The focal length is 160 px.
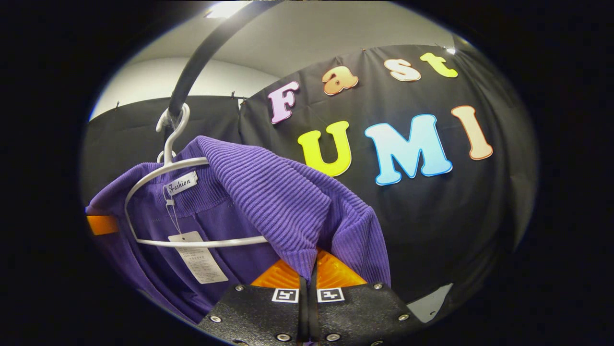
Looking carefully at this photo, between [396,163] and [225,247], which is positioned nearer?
[225,247]

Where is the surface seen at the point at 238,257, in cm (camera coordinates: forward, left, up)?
(14.4, 8.1, -10.7)

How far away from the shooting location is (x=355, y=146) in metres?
0.802

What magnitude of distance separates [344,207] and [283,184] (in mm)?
60

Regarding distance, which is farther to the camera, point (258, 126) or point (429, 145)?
point (258, 126)

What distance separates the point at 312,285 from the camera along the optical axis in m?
0.078

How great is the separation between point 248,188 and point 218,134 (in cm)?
131.2

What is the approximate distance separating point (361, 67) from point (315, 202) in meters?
1.104

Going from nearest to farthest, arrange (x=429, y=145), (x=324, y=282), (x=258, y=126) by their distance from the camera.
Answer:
(x=324, y=282) → (x=429, y=145) → (x=258, y=126)

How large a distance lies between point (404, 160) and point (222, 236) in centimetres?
76.3

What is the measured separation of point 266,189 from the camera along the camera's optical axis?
115mm

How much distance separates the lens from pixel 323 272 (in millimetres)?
93

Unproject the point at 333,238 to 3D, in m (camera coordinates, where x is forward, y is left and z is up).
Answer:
(0.132, -0.024, -0.064)

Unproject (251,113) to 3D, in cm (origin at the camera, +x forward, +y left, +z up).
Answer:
(124.3, 52.2, 66.6)

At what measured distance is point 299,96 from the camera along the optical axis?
1001 millimetres

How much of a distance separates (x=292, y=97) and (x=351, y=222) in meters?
1.160

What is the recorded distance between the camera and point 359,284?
0.074 meters

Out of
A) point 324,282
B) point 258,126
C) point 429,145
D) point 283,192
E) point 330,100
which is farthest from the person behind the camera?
point 258,126

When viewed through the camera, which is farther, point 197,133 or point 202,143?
point 197,133

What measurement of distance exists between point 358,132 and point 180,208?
2.790ft

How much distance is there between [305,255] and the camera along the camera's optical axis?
0.341ft

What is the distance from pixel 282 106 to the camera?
1.066 meters

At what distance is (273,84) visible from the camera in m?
1.143
